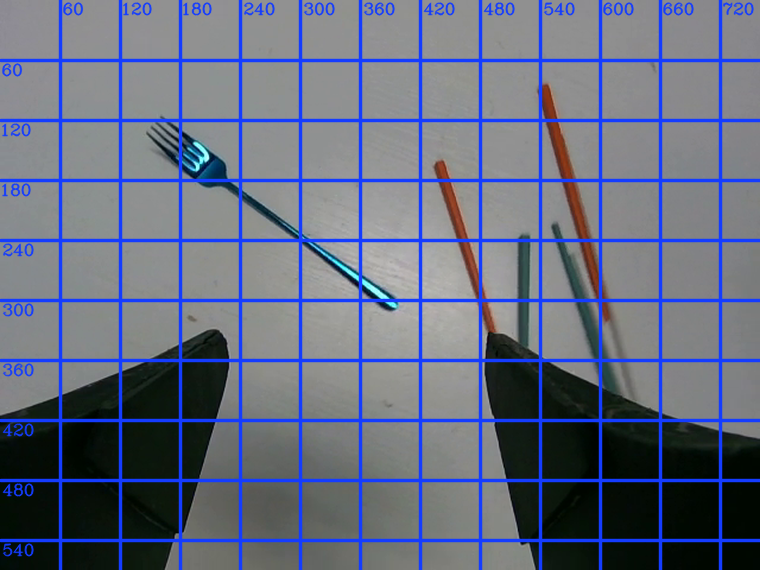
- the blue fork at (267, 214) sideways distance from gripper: left: 7.1 cm
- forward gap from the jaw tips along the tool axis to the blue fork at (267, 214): 17.4 cm
